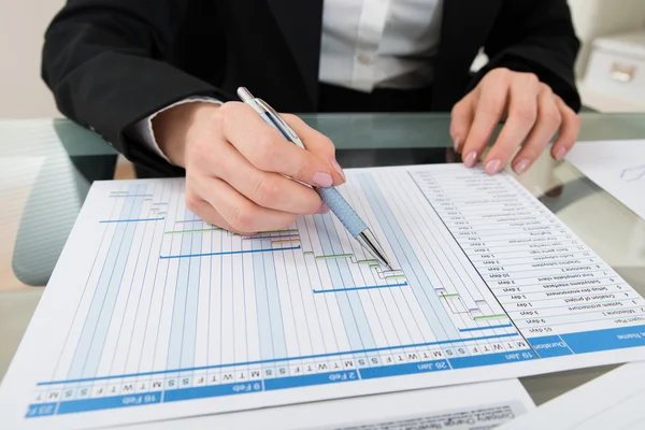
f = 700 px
Guess how far the pen clip is from the lens. Answer in centimetres. Answer: 40.1 centimetres
depth from camera for the silver pen
Answer in centimetres. Answer: 39.8 centimetres
What's the camera's distance to the spot at column 156, row 245 (centimetres)? Answer: 40.4 centimetres
How far is the pen clip at pixel column 281, row 122 away from the silver pen at pixel column 324, row 192 (centimetres)? Answer: 4.8 centimetres
What is the true 3D distance from the spot at column 555, row 318 to the spot at column 630, row 328 (centimetres)? Answer: 3.8 centimetres
Camera-to-spot at column 630, row 328 range (centimetres)? Answer: 35.9 centimetres
What is the depth value of the spot at column 555, row 318 (centimetres)? Answer: 36.2 centimetres
